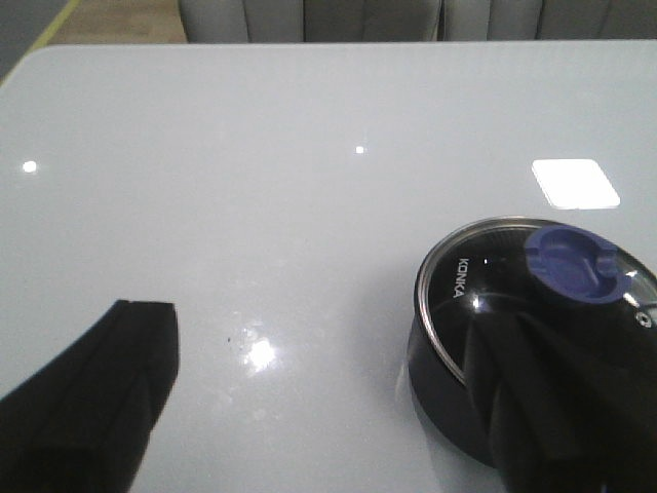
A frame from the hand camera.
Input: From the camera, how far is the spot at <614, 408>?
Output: 7.4 cm
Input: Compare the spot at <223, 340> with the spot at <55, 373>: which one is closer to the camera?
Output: the spot at <55, 373>
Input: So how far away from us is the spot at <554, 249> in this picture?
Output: 31.4 cm
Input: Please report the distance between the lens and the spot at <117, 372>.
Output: 8.4 cm
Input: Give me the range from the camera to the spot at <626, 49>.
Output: 79.7 cm
